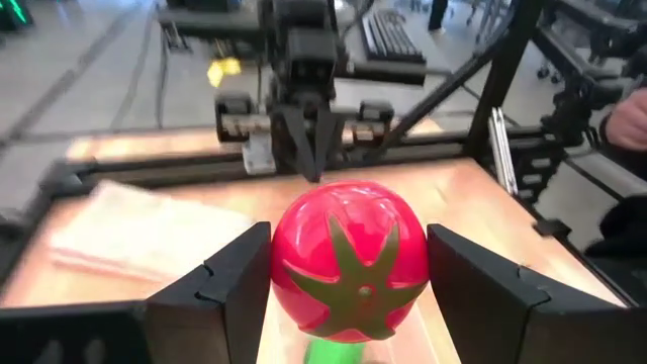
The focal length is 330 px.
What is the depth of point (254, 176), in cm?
56.5
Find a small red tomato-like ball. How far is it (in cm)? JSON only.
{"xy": [349, 242], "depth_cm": 9.3}
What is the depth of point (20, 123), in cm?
234.1
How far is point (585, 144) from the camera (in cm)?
73.6
